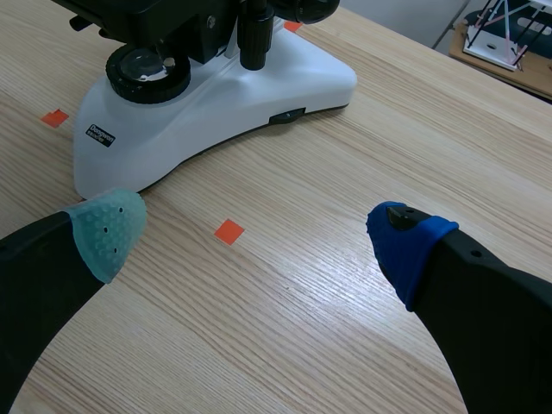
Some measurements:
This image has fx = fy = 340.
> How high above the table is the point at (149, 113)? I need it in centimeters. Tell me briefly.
Its height is 7.0cm.
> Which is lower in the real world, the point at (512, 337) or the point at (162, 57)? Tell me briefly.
The point at (162, 57) is lower.
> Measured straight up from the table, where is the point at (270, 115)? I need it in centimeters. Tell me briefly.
Its height is 2.5cm.
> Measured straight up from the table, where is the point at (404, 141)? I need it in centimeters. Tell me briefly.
It's 0.0cm up.
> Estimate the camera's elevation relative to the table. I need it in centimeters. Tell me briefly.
The camera is at 27.5cm.
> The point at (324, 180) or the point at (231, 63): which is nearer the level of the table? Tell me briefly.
The point at (324, 180) is lower.
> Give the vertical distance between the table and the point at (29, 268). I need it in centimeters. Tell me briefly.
Its height is 19.3cm.
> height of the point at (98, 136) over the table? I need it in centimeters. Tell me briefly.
Its height is 5.5cm.
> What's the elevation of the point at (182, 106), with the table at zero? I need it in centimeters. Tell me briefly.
It's 7.0cm up.
